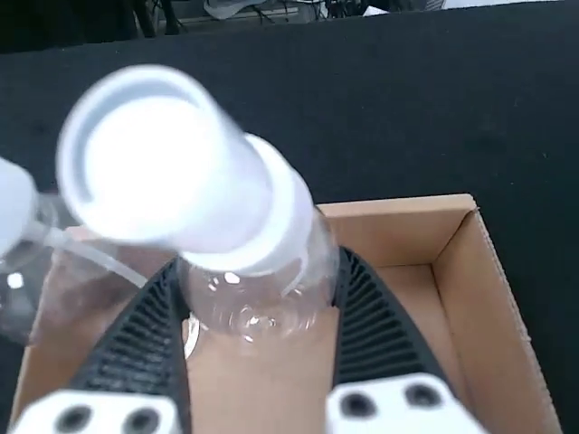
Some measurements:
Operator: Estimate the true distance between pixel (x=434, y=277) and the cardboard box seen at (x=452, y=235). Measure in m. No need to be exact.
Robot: 0.03 m.
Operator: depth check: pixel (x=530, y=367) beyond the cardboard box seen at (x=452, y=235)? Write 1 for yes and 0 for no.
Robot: 0
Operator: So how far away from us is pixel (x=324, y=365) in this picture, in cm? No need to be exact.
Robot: 17 cm.
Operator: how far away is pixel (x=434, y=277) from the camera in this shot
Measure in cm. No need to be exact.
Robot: 18 cm.
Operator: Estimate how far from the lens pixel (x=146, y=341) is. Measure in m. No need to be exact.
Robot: 0.09 m.
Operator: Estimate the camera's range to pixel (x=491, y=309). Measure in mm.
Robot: 138 mm.
